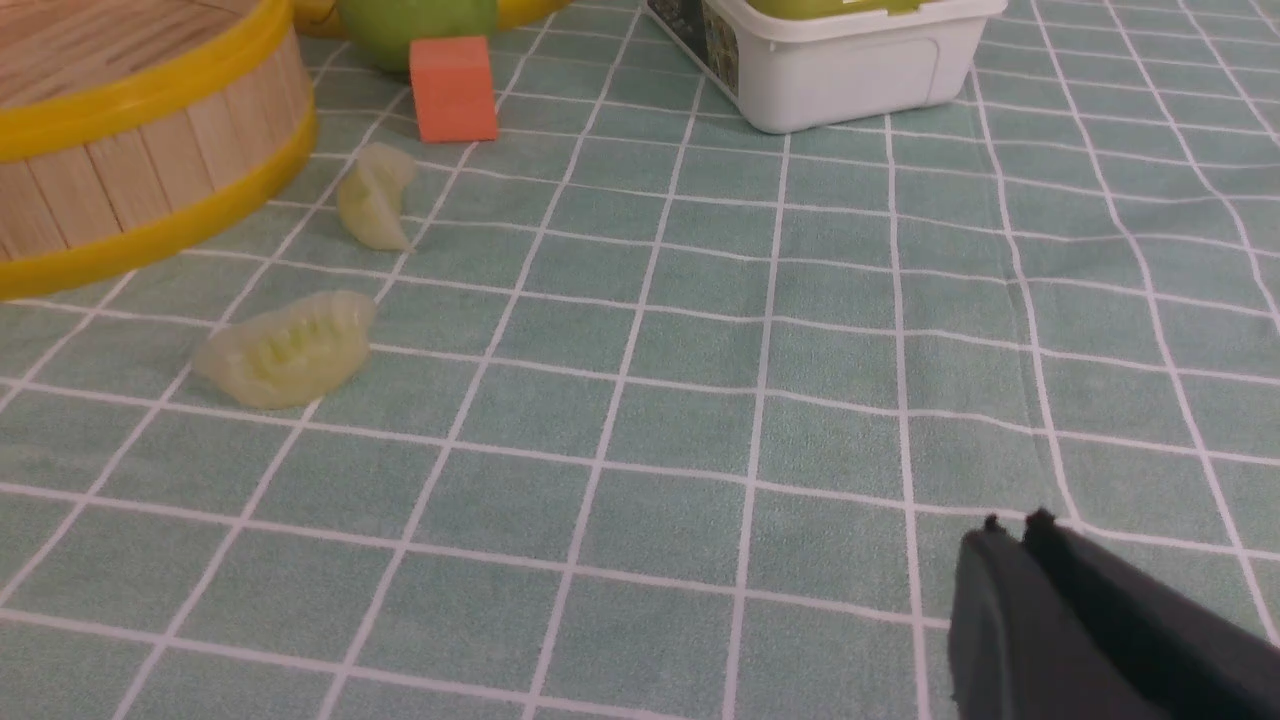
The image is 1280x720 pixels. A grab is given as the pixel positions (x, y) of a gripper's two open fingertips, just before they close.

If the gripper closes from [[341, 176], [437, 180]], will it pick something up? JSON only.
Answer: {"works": true}

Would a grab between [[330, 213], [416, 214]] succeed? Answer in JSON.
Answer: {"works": true}

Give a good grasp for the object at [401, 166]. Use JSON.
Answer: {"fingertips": [[324, 189], [441, 210]]}

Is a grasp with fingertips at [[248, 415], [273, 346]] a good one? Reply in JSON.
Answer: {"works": true}

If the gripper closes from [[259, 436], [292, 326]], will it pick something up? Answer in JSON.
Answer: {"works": true}

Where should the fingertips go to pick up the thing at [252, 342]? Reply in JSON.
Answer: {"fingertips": [[241, 306], [266, 447]]}

